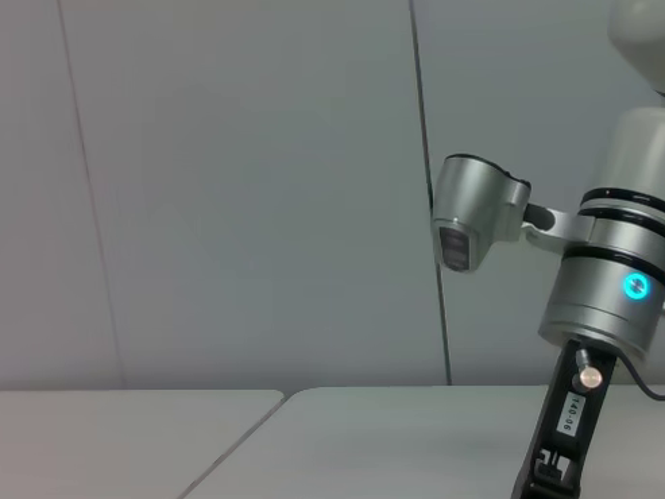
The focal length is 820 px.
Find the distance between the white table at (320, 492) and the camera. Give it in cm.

60.5 centimetres

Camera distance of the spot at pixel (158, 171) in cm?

86.1 centimetres

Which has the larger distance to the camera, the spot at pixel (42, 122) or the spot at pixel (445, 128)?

the spot at pixel (42, 122)

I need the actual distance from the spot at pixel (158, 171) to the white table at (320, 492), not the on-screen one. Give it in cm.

40.4 centimetres

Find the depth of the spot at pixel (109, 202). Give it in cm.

88.5 centimetres

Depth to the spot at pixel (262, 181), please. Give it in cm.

83.0 centimetres

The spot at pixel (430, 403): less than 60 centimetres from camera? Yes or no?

no

